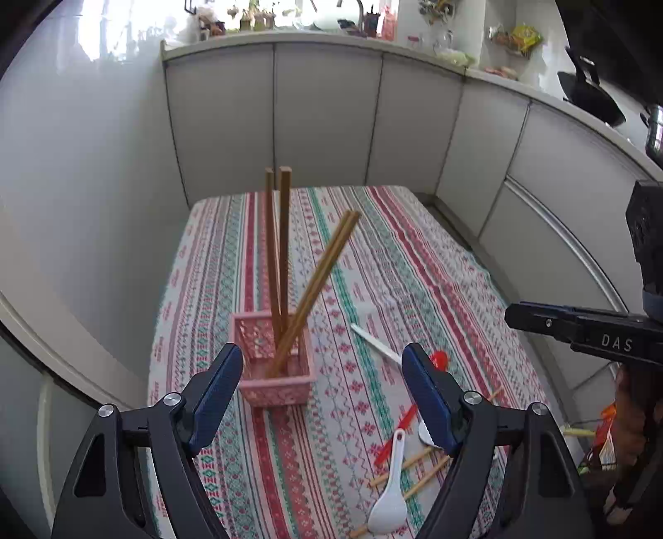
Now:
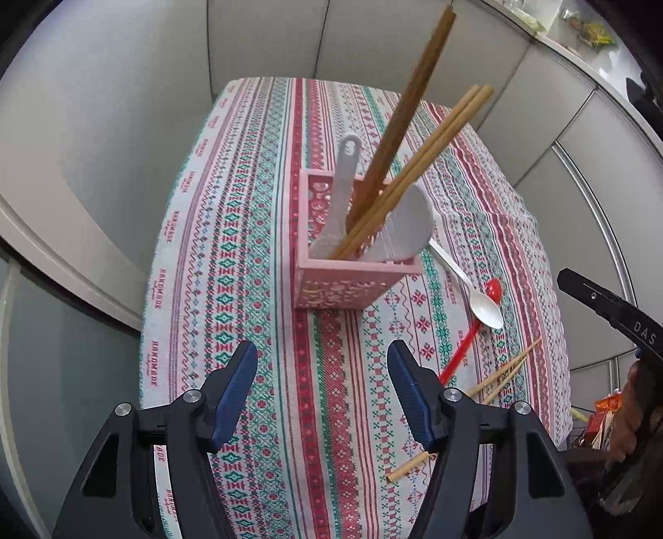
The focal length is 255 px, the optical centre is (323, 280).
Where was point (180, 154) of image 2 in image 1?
[166, 268]
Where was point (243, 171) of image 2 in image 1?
[208, 299]
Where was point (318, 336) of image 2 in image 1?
[272, 426]
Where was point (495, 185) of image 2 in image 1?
[439, 253]
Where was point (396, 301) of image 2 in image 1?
[335, 393]
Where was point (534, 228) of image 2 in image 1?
[486, 282]
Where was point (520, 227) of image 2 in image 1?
[467, 287]
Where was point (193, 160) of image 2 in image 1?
[170, 290]
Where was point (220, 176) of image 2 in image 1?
[191, 305]
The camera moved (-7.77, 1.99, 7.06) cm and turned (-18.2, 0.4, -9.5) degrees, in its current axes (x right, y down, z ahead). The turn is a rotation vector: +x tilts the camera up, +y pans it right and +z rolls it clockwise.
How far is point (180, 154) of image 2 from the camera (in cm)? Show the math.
Match in image 1: (166, 268)
Lens distortion: too large to triangulate
Estimated depth ≈ 61.3 cm
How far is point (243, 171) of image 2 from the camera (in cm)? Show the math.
Match in image 1: (208, 299)
Lens distortion: too large to triangulate
Estimated depth ≈ 29.5 cm
